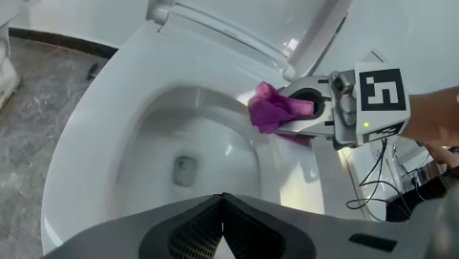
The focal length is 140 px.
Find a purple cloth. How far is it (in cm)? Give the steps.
Location: (269, 107)
Endpoints: (271, 133), (285, 96)
Apparent size = √((285 - 271)² + (133 - 96)²) = 40 px
True size ≈ 5.8 cm
Depth = focal length × true size / apparent size = 140 × 5.8 / 40 = 20.3 cm
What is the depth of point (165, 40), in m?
0.238
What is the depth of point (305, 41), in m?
0.322
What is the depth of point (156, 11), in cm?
24.7
